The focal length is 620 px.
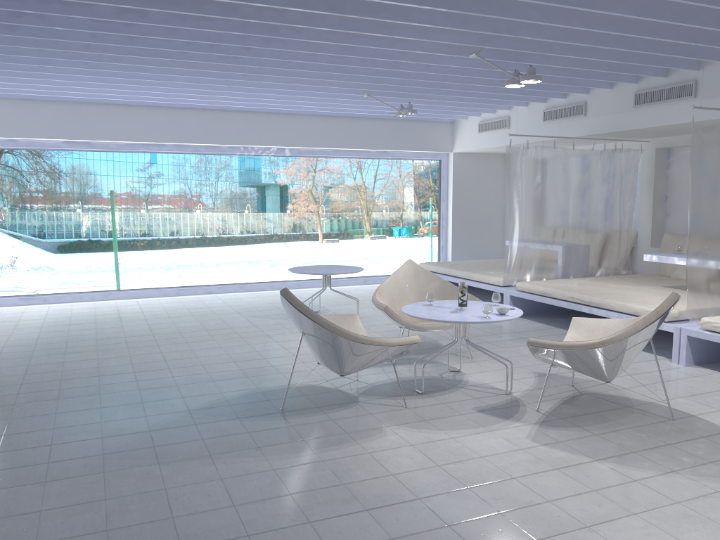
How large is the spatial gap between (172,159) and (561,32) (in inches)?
264

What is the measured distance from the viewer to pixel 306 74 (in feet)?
19.8

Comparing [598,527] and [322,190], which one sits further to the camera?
[322,190]

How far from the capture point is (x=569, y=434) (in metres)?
3.44

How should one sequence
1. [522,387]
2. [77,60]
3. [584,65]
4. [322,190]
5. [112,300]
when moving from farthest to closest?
[322,190]
[112,300]
[584,65]
[77,60]
[522,387]

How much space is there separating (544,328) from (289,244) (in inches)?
212

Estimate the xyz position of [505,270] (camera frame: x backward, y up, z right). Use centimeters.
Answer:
(-688, 0, 161)

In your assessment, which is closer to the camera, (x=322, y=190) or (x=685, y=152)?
(x=685, y=152)

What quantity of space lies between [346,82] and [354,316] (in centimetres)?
314

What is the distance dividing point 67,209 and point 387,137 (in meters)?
4.83

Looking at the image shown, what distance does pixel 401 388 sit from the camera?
12.8 ft

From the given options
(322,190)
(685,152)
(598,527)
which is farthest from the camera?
(322,190)

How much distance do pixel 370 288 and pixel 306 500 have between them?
6.37 m

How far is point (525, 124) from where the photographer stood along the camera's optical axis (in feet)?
26.3

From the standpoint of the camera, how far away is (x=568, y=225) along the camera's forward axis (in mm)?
7048

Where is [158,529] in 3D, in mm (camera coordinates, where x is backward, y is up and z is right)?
(-2461, -1023, -795)

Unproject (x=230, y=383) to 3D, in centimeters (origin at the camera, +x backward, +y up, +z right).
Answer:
(-440, -80, -91)

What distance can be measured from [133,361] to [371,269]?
260 inches

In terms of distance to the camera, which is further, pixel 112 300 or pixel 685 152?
pixel 112 300

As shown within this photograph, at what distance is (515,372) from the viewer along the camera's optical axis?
467cm

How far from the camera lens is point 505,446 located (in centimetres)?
327

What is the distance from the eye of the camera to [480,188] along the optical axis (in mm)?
9891

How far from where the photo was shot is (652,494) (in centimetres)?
274
